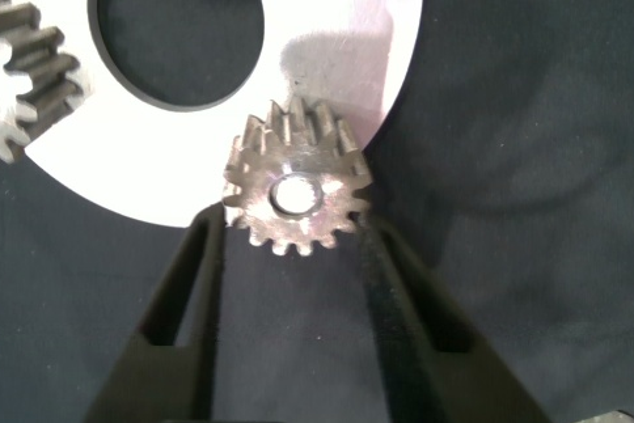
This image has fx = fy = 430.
Planning a pinch grasp on the small gear at pixel (298, 170): how wide is it, in cm? Answer: 4.0 centimeters.
